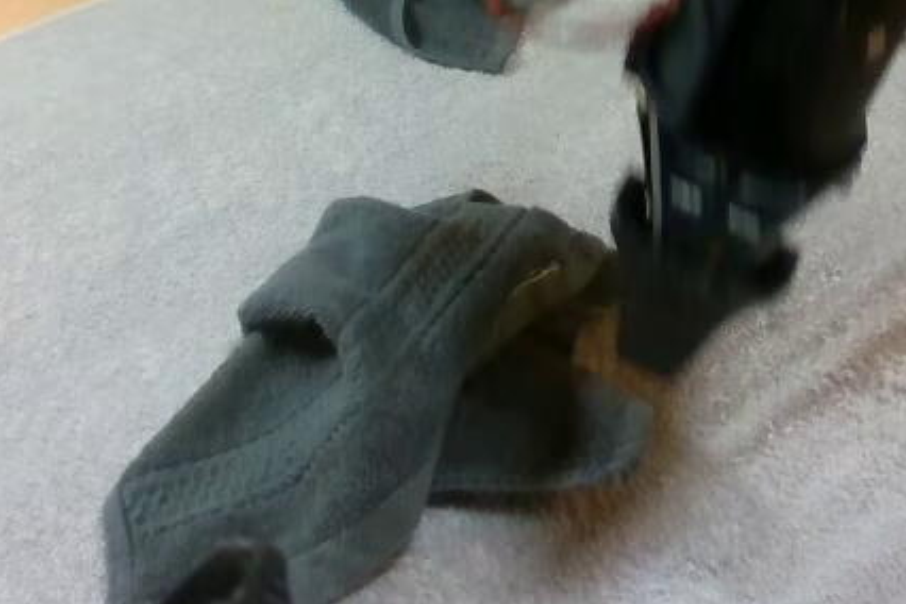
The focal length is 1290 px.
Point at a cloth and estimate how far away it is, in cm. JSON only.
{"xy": [305, 451], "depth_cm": 42.3}
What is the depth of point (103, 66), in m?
0.526
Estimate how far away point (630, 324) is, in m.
0.395
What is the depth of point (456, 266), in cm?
46.3
